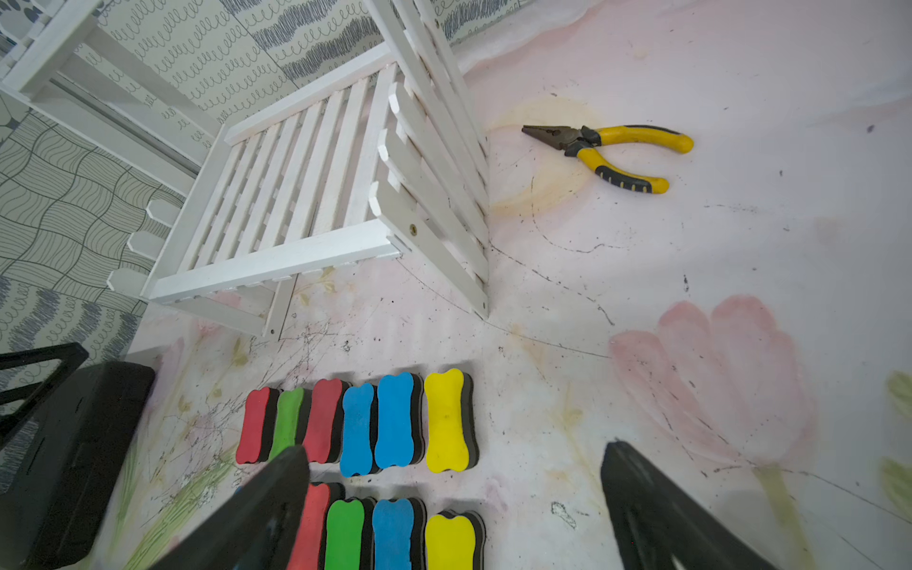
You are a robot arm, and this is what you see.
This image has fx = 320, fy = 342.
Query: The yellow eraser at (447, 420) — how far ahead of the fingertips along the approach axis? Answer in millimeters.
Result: 118
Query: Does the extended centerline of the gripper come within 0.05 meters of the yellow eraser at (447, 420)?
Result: Nope.
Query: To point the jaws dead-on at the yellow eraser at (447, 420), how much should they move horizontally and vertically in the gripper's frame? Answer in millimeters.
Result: 5 left and 119 down
